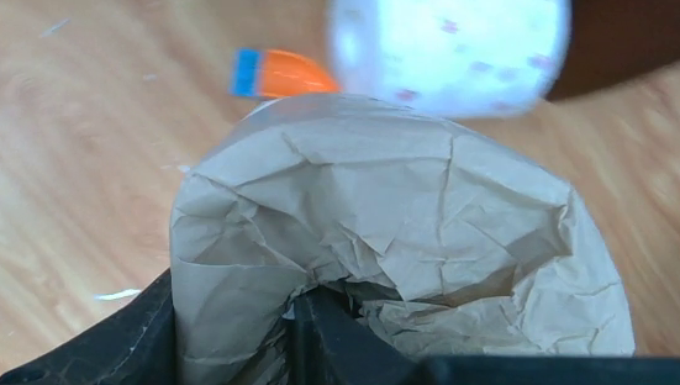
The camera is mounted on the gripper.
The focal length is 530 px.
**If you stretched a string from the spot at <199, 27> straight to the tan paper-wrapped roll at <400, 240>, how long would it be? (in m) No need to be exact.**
My estimate is 0.31 m.

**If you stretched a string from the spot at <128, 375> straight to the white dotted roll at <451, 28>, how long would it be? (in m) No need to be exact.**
My estimate is 0.29 m.

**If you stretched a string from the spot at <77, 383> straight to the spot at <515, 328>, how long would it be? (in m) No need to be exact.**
My estimate is 0.10 m.

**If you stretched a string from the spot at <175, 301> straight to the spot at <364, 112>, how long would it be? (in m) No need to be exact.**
My estimate is 0.06 m.

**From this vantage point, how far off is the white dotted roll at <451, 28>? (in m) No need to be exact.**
Estimated at 0.32 m.

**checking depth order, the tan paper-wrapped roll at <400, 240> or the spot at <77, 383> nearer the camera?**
Pretty sure it's the spot at <77, 383>.

